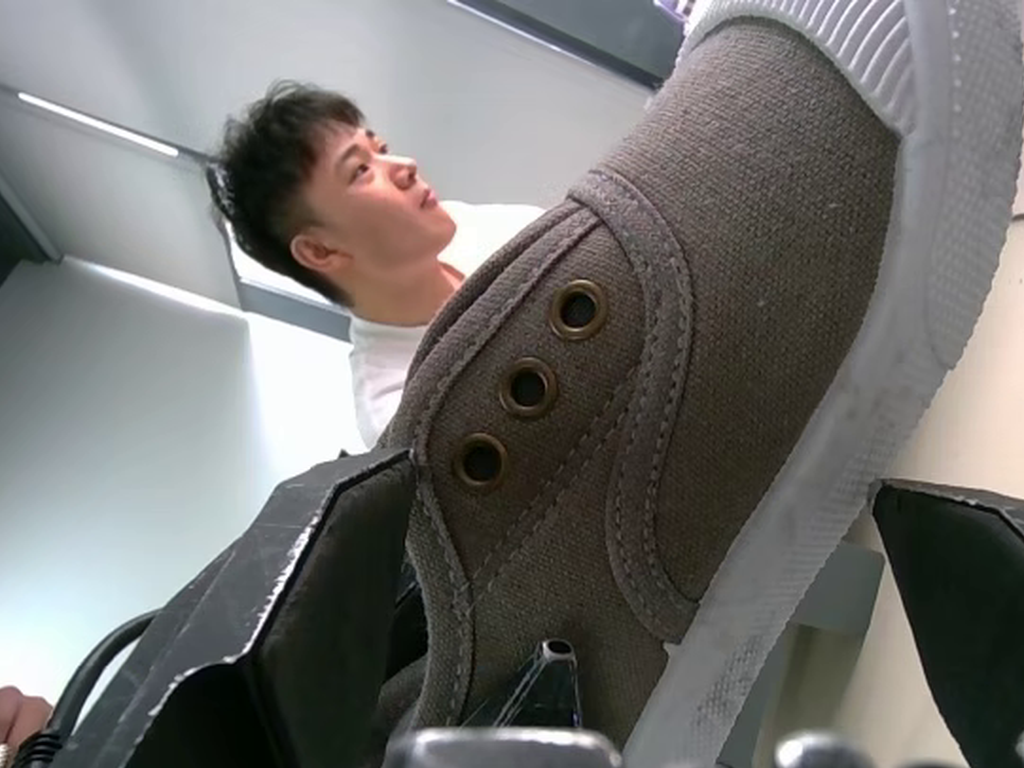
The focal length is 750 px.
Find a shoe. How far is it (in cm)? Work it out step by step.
Pixel: (659, 405)
Edge pixels: (513, 243), (883, 468)
Apparent span = sqrt((883 - 513)**2 + (468 - 243)**2) = 433 px
Physical span ~ 6.2 cm
Depth = focal length * physical span / apparent span = 750 * 6.2 / 433 = 10.7 cm
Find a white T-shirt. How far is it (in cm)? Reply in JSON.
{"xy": [385, 349], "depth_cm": 91.9}
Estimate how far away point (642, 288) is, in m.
0.103
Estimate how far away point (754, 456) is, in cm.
10.5
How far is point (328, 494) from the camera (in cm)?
7.7
